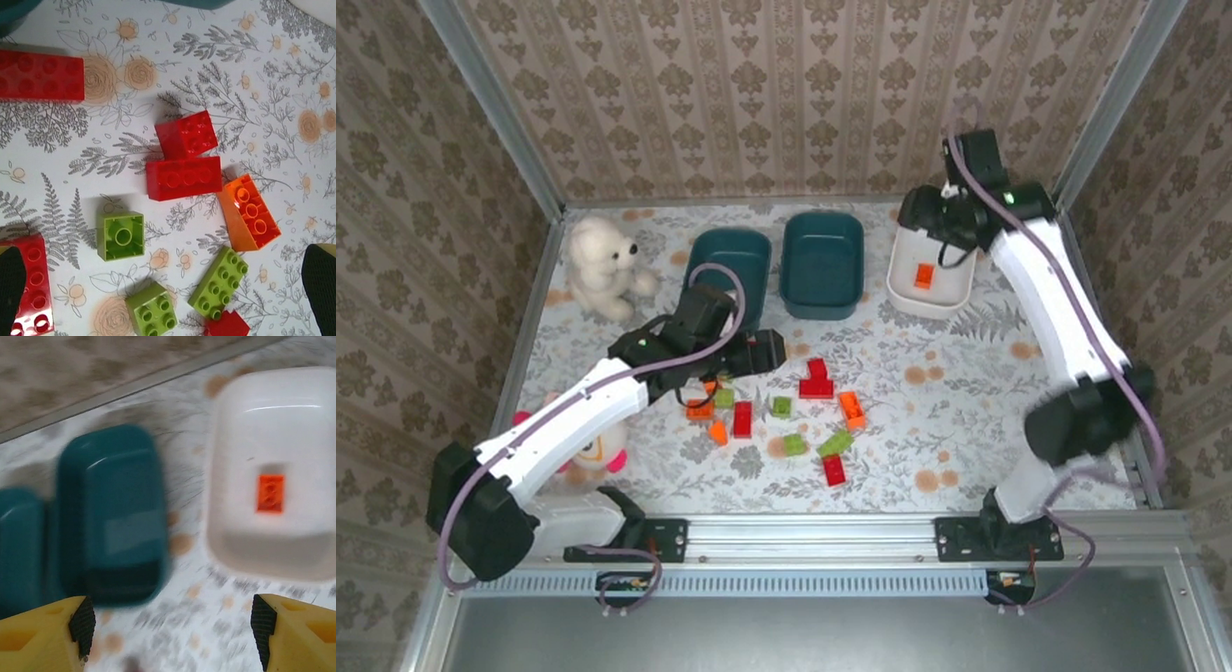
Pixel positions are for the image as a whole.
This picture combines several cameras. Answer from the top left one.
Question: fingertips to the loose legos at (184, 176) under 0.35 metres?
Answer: yes

